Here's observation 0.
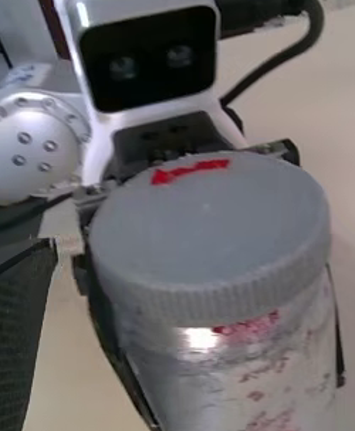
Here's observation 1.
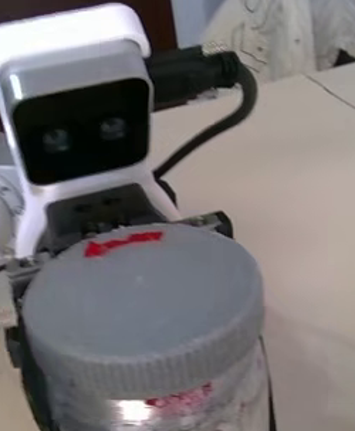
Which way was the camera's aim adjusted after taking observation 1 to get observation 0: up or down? down
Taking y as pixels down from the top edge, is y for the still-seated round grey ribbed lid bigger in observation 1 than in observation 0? yes
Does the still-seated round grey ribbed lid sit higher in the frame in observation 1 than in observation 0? no
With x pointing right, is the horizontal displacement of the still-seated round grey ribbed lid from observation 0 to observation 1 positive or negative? negative
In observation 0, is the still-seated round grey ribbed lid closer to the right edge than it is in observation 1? yes
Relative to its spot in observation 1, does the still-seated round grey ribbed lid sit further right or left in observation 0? right
